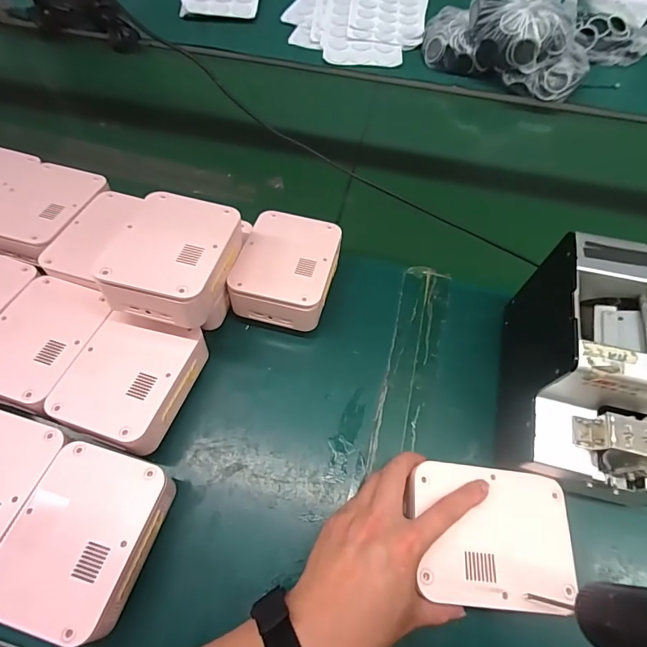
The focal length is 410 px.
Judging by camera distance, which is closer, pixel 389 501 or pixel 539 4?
pixel 389 501

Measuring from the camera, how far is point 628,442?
301 mm

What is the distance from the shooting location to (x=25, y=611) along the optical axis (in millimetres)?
292

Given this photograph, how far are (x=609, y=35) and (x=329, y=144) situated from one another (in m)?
0.546

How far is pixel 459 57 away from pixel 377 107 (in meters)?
0.152

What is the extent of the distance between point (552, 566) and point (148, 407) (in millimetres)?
351

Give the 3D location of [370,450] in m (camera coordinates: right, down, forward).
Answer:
(0.046, 0.124, 0.398)

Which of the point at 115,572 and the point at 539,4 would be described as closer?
the point at 115,572

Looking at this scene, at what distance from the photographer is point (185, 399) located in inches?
16.16

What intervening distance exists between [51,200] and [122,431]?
0.296 m

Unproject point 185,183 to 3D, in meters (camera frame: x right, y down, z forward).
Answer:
(-0.193, -0.196, 0.570)

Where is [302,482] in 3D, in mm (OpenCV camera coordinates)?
(-19, 150, 384)

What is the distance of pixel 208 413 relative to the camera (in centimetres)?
41.4

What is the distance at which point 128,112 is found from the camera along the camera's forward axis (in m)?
0.683

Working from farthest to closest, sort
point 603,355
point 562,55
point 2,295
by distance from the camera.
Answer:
point 562,55, point 2,295, point 603,355

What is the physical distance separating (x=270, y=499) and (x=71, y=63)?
912 mm

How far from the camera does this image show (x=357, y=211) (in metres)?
0.549

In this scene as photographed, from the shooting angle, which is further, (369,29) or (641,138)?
(369,29)

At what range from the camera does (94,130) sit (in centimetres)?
63.4

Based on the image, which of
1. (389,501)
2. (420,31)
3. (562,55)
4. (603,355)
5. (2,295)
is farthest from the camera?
(420,31)

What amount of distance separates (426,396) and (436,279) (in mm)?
148

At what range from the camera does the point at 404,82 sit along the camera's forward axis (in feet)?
2.313

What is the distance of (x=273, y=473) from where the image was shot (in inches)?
15.30
